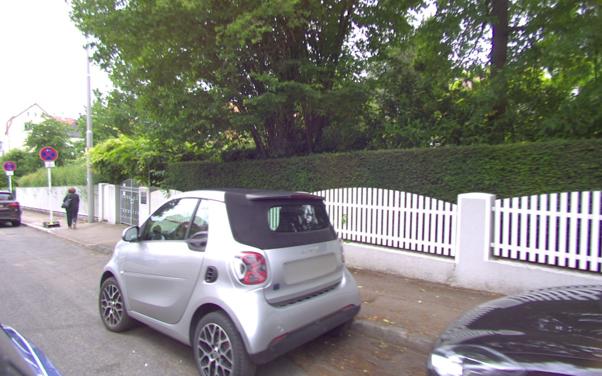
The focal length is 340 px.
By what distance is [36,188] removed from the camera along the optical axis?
23.2m

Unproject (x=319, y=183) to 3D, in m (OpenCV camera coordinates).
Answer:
(0.38, -0.08, 7.01)

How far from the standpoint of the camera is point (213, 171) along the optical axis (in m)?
9.64

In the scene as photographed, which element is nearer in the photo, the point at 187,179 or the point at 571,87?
the point at 571,87

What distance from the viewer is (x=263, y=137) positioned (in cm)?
1084

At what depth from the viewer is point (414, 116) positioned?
764 centimetres

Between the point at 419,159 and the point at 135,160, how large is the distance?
31.2 ft

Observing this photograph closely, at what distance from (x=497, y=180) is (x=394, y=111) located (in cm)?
317

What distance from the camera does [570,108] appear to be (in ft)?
18.0

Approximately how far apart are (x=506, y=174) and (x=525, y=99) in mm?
2459

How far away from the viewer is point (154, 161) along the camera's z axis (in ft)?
39.3

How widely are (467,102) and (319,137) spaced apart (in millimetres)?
3961

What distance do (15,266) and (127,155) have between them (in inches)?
201

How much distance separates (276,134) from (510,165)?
5.73 meters

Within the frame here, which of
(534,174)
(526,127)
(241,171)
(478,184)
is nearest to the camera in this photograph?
(534,174)

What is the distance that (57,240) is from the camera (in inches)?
461

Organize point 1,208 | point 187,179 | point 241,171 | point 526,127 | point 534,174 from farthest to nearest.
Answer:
point 1,208 > point 187,179 > point 241,171 > point 526,127 > point 534,174

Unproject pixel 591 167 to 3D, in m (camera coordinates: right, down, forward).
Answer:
(3.67, -0.26, 4.26)

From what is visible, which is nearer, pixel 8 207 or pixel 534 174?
pixel 534 174

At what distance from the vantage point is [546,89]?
642 cm

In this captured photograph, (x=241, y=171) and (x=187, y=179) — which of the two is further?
(x=187, y=179)

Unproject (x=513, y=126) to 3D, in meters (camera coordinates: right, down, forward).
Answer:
(4.14, -1.17, 6.56)

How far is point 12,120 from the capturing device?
259 ft
